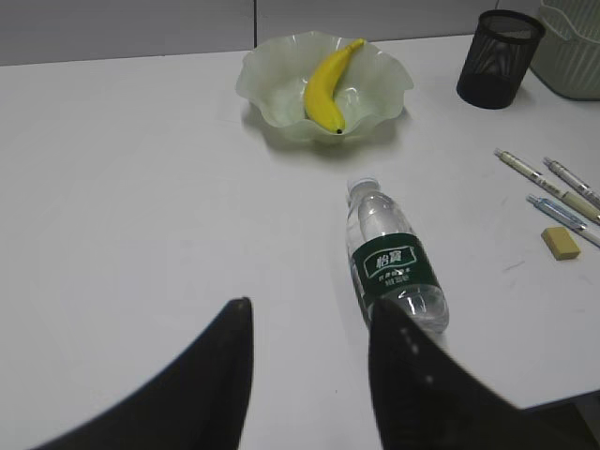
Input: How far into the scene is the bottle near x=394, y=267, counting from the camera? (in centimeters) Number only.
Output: 37.8
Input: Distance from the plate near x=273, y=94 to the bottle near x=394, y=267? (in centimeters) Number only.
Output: 32.1
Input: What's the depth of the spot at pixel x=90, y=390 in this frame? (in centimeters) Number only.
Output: 34.6
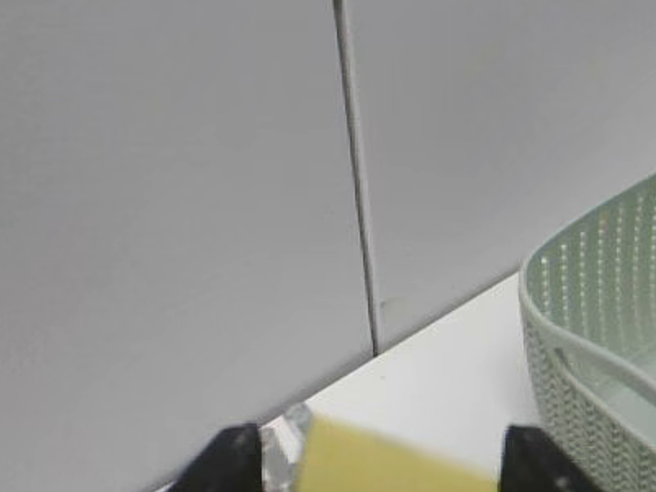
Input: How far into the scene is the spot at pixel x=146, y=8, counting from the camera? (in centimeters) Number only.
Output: 24.3
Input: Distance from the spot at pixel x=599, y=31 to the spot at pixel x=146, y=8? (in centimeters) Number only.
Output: 22.3
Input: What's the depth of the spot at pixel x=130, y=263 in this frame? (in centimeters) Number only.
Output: 27.9
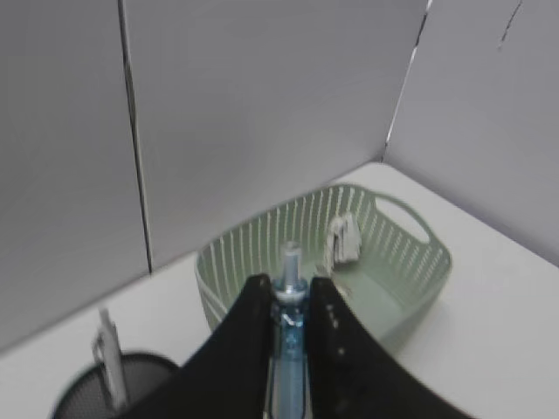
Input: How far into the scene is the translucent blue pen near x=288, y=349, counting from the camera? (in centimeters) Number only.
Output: 10.0
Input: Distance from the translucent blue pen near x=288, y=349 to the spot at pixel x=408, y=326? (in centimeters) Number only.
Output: 29.6
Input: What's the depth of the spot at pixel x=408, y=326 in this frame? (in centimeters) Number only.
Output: 36.6
